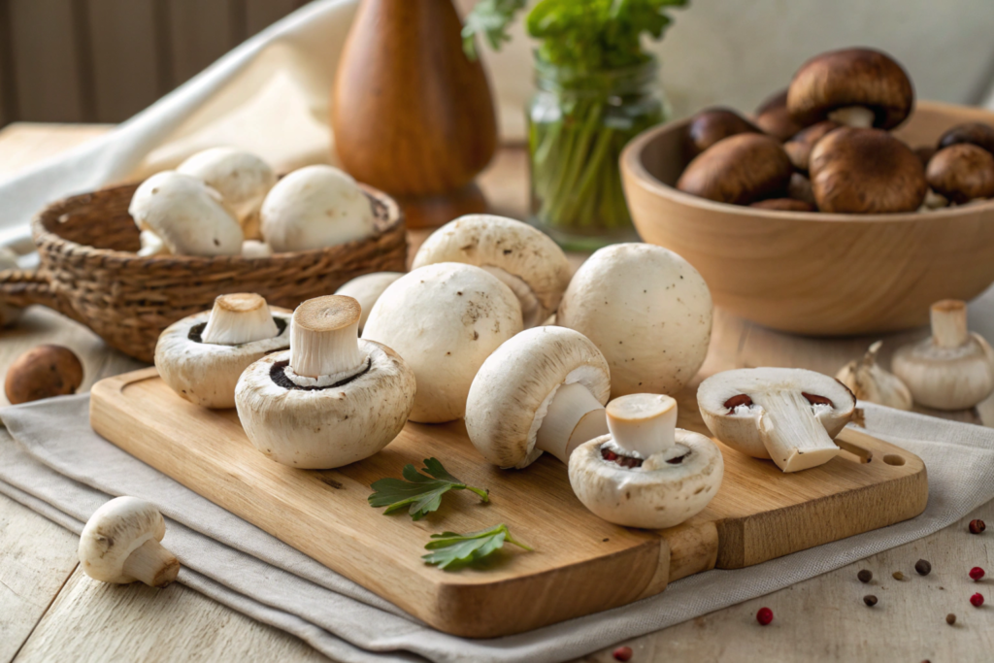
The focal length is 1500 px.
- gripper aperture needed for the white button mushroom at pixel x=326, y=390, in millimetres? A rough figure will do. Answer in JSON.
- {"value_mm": 51}
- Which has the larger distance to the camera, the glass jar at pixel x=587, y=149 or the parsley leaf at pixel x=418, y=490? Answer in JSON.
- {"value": "glass jar"}
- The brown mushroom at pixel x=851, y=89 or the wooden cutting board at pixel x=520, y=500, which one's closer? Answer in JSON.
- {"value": "wooden cutting board"}
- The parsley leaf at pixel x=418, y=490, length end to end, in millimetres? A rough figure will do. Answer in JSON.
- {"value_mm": 36}
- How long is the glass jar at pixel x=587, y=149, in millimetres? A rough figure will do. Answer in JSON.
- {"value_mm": 90}
